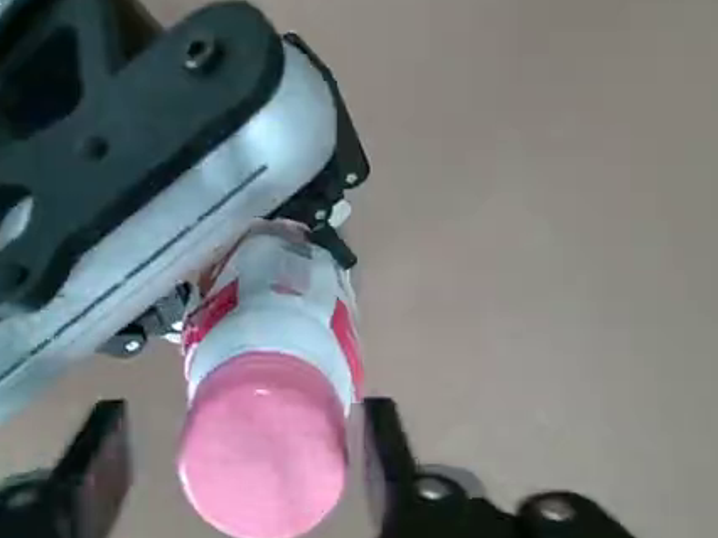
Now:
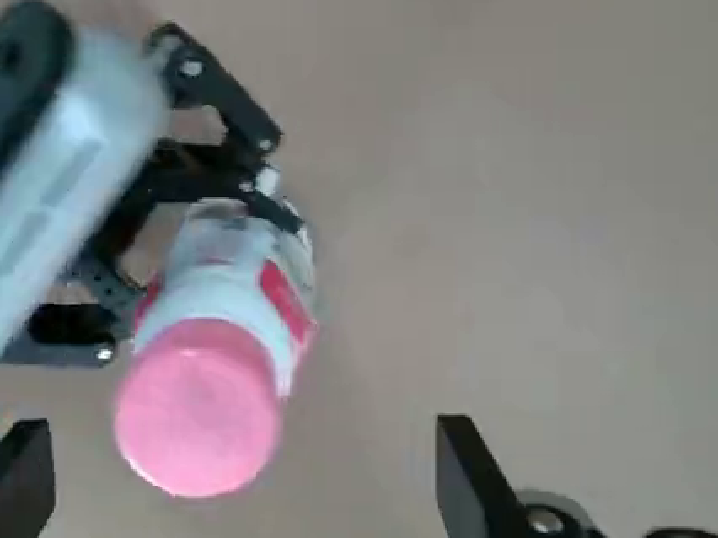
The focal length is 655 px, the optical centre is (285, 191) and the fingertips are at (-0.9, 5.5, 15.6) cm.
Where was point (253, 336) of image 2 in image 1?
[327, 382]
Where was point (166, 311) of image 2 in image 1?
[236, 334]
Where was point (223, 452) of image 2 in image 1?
[283, 501]
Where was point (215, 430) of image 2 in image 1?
[280, 477]
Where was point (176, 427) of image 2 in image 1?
[244, 466]
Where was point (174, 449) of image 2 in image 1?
[239, 489]
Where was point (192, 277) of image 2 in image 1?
[266, 303]
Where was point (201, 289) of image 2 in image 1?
[276, 319]
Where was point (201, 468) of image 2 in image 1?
[258, 512]
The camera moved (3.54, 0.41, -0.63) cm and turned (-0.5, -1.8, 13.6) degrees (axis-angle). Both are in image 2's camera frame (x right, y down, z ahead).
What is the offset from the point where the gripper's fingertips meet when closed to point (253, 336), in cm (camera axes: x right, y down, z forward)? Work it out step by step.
Same point in image 1: (327, 382)
Lens distortion: small
Corrected for the turn = (327, 382) rotated by (0.5, 1.8, -13.6) degrees = (391, 359)
Parallax in x = 391 - 253 = 138 px
Pixels from centre = 391 - 285 = 106 px
Depth = (focal length * move right - pixels from centre * move ahead) / parallax = (655 * 3.54 - 106 * (-0.63)) / 138 = (2318.7 - (-66.78)) / 138 = 2385.48 / 138 = 17.3 cm
Right of the camera = (x - centre x) * depth / focal length = (253 - 285) * 17.3 / 655 = -0.8 cm
Down from the camera = (y - centre y) * depth / focal length = (336 - 191) * 17.3 / 655 = 3.8 cm
From the fingertips = (right, down, depth) - fingertips = (-0.8, 3.8, 17.3) - (-0.9, 5.5, 15.6) = (0.1, -1.7, 1.7) cm
Between the fingers? no
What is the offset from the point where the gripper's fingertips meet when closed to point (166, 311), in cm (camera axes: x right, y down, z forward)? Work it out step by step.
Same point in image 1: (236, 334)
Lens distortion: small
Corrected for the turn = (236, 334) rotated by (0.5, 1.8, -13.6) degrees = (291, 333)
Parallax in x = 291 - 166 = 125 px
Pixels from centre = 291 - 285 = 6 px
Depth = (focal length * move right - pixels from centre * move ahead) / parallax = (655 * 3.54 - 6 * (-0.63)) / 125 = (2318.7 - (-3.78)) / 125 = 2322.48 / 125 = 18.6 cm
Right of the camera = (x - centre x) * depth / focal length = (166 - 285) * 18.6 / 655 = -3.4 cm
Down from the camera = (y - centre y) * depth / focal length = (311 - 191) * 18.6 / 655 = 3.4 cm
From the fingertips = (right, down, depth) - fingertips = (-3.4, 3.4, 18.6) - (-0.9, 5.5, 15.6) = (-2.5, -2.1, 3.0) cm
Between the fingers? no
